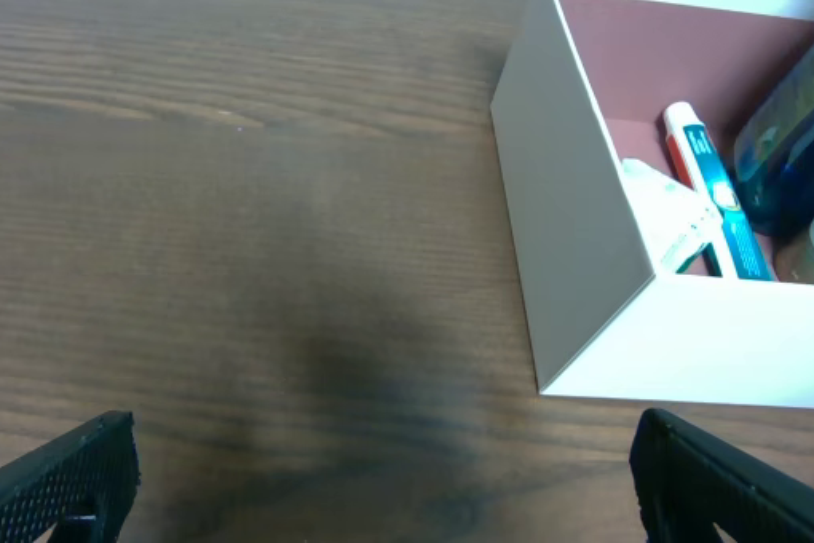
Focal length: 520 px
**Question:** How much farther forward along the gripper's axis is the toothpaste tube at (739,262) than the fingertips? A rough figure will do.
**Answer:** around 6in

**Question:** The toothpaste tube at (739,262), left or right of the fingertips, and how much? A rough figure will do.
**Answer:** 7in to the right

